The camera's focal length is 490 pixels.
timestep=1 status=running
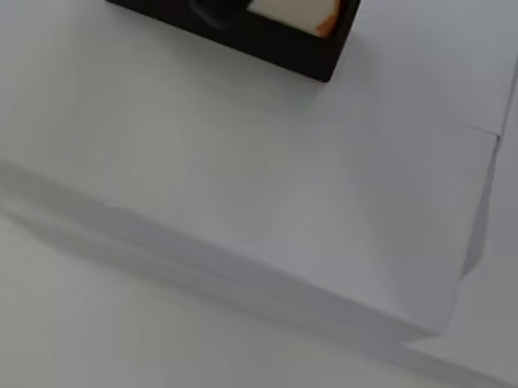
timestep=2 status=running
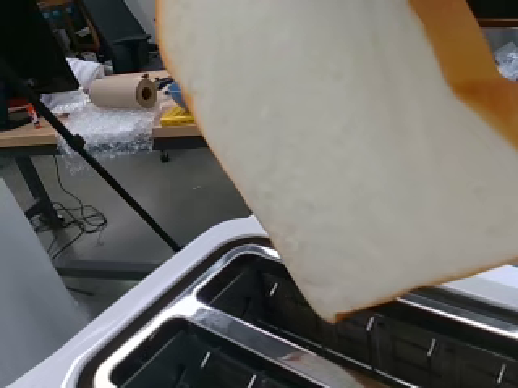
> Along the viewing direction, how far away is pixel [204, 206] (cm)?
239.4
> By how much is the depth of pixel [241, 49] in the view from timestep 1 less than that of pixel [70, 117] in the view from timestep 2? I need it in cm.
125.7
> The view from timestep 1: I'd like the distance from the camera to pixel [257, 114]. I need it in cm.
21.4
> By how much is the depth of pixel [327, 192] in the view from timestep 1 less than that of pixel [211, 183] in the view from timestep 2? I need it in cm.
238.7
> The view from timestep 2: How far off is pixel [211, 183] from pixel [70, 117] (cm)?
116.6
